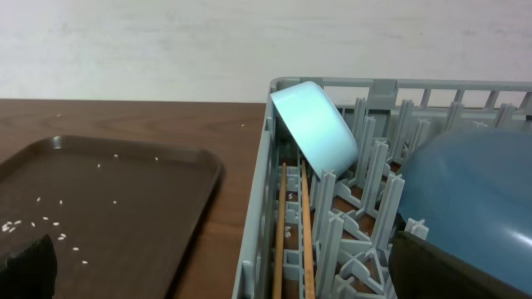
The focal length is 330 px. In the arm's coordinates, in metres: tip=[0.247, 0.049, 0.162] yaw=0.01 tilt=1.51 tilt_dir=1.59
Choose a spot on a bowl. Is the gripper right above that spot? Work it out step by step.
Bowl: pixel (313, 129)
Going straight down, the gripper lands: below the picture
Gap right in the picture ≈ 0.079 m
Gap up in the picture ≈ 0.214 m
Picture right, in the arm's axes = (cos(yaw), sin(yaw)) = (cos(0.01), sin(0.01)) = (1.000, 0.010)
Picture up, in the arm's axes = (-sin(yaw), cos(yaw)) = (-0.010, 1.000)
Move = gap right · picture right + gap up · picture up = 0.079 · (1.000, 0.010) + 0.214 · (-0.010, 1.000) = (0.077, 0.215) m
New position = tip + move = (0.247, 0.049) + (0.077, 0.215) = (0.324, 0.264) m
Distance to move = √(0.077² + 0.215²) = 0.228 m
Lined up (within 0.02 m)? 0.228 ≥ 0.02, so no
